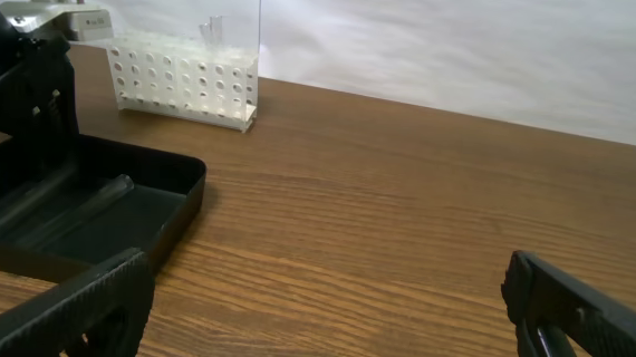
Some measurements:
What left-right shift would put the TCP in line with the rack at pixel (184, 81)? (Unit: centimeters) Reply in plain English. The lateral shift required before the jaws line up with the rack at pixel (184, 81) is 19.0 centimeters left.
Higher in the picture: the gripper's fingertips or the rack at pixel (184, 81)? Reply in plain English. In the picture, the rack at pixel (184, 81) appears higher than the gripper's fingertips.
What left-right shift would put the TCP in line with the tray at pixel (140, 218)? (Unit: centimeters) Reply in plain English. The lateral shift required before the jaws line up with the tray at pixel (140, 218) is 17.6 centimeters left.
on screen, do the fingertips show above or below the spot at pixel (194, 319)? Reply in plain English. The fingertips appear above the spot at pixel (194, 319) in the image.
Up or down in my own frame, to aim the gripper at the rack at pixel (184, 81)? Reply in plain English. In the gripper's frame, pointing straight at the rack at pixel (184, 81) requires the gripper to move down.
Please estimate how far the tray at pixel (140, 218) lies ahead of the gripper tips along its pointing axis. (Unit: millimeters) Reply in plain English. Looking down the gripper's axis, the fingertips are behind the tray at pixel (140, 218) by 192 millimeters.
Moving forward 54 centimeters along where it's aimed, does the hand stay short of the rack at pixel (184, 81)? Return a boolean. false
